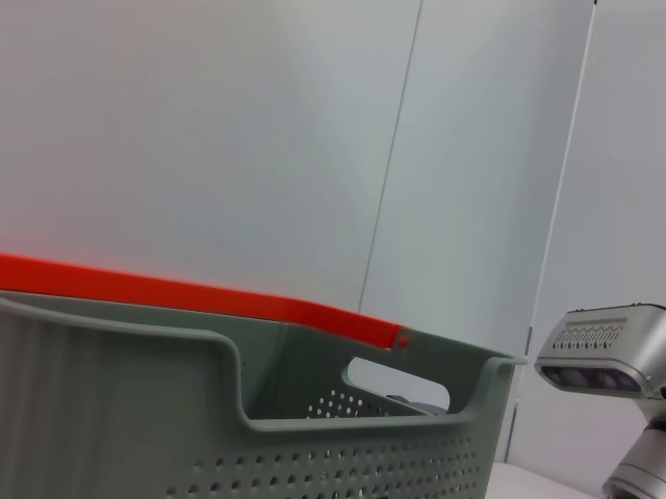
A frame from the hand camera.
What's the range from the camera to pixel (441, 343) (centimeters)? 51.3 cm from the camera.
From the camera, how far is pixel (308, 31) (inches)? That's 23.3 in.
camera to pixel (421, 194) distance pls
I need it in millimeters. It's roughly 744 mm from the lens.
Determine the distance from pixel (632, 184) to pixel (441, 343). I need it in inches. It's about 21.4 in.
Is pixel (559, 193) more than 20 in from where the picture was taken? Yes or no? Yes.
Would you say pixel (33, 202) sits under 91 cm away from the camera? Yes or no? Yes.
